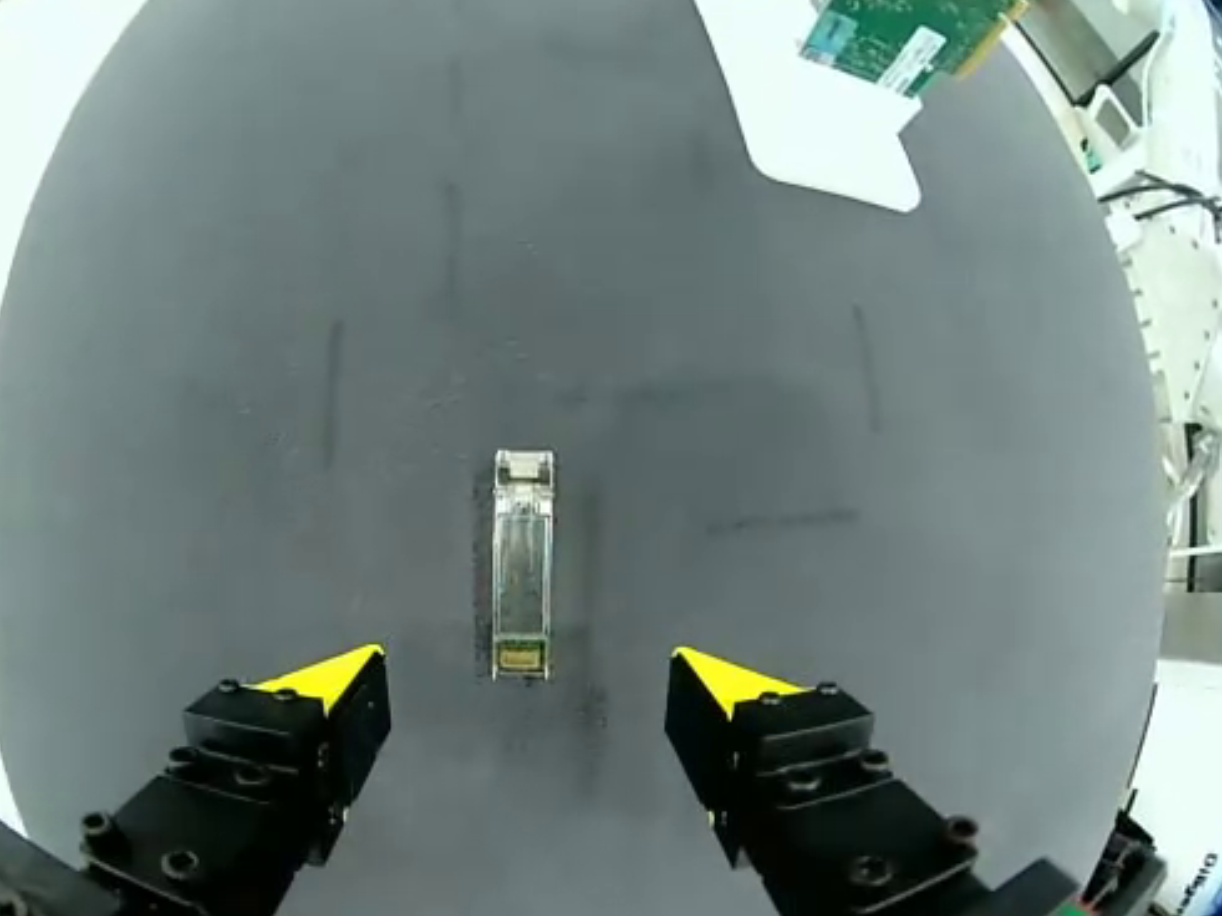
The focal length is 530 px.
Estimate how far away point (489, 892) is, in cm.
11.7
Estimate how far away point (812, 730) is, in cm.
7.1
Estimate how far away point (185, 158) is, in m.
0.144
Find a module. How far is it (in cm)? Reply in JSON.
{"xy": [526, 566], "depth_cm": 13.0}
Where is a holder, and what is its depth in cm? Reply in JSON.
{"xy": [817, 105], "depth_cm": 15.0}
